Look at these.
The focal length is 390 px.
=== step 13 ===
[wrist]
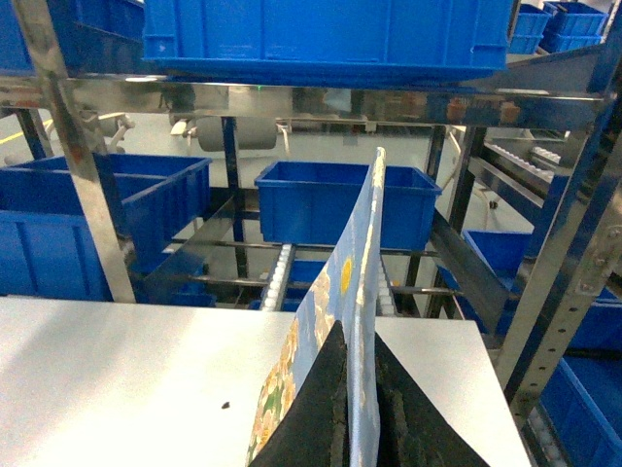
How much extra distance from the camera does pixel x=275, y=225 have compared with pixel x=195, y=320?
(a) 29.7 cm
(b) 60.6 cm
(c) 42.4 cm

c

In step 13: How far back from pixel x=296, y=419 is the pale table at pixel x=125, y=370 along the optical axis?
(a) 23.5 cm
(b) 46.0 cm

b

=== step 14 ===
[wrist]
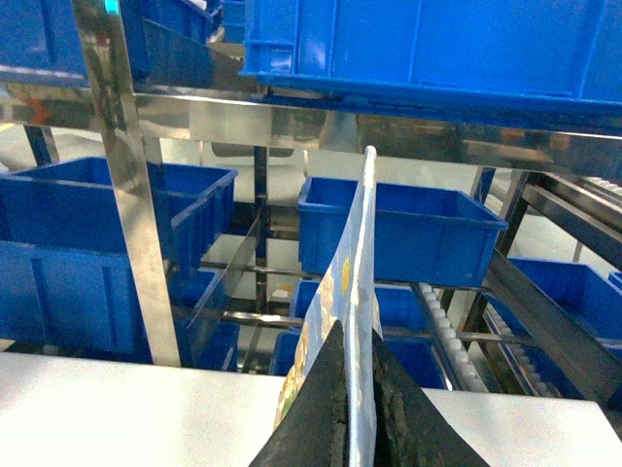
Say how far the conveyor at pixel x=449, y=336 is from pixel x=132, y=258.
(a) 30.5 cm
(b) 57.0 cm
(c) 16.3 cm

b

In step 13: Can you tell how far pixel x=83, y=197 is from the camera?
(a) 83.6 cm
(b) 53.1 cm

b

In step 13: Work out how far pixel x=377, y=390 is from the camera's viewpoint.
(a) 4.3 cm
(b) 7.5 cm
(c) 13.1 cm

b

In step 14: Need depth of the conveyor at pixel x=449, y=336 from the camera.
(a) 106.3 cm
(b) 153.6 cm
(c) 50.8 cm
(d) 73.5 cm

d

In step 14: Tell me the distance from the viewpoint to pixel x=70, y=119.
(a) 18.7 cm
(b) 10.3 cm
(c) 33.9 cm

c

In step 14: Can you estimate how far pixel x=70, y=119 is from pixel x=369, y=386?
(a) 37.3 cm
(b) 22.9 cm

a

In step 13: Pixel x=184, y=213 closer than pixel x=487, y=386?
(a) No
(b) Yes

a

